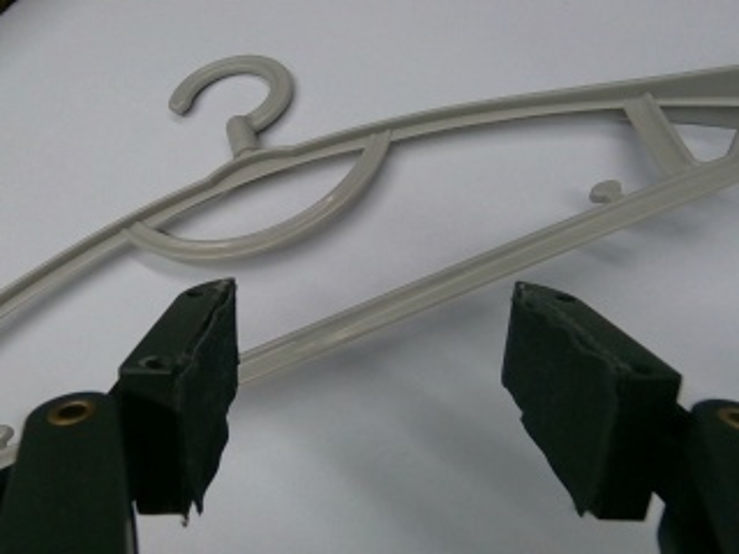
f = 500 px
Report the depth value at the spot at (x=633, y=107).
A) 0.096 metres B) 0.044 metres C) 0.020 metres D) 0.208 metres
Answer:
D
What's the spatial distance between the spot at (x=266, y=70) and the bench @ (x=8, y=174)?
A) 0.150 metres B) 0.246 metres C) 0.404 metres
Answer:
A
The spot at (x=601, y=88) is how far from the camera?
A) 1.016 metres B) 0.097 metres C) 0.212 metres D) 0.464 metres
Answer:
C
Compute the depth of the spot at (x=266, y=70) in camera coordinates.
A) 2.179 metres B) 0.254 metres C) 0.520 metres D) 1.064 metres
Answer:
B
